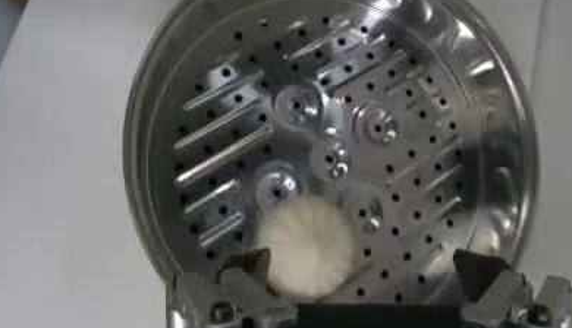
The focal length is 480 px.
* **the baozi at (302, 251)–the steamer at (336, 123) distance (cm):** 12
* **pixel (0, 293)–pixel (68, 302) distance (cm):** 6
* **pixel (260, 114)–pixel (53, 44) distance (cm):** 27
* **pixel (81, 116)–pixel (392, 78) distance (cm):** 32
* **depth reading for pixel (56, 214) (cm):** 50
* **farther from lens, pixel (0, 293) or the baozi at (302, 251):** pixel (0, 293)
